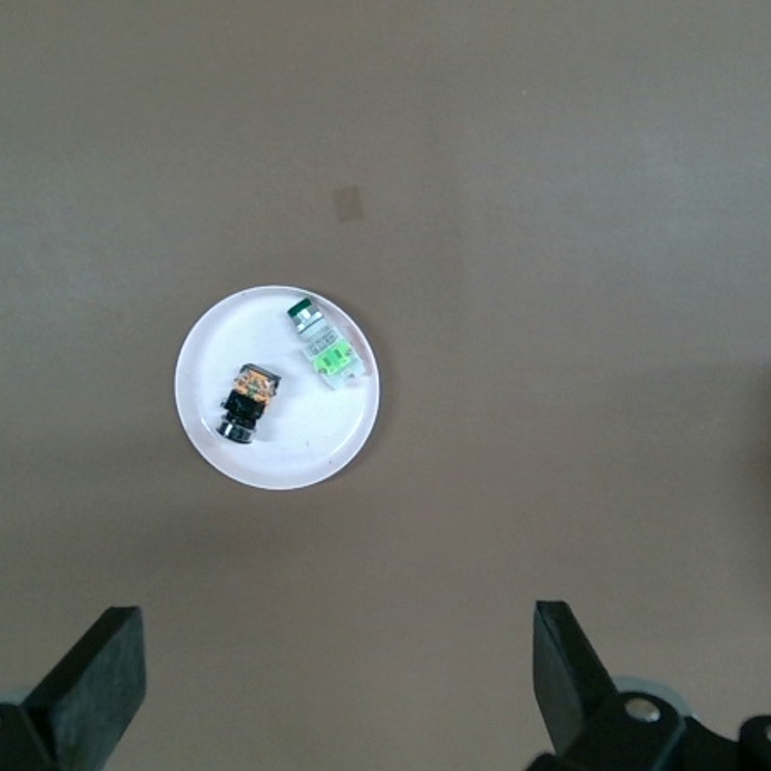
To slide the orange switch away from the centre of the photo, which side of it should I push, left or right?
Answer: Right
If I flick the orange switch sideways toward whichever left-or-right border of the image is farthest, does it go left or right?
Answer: Right
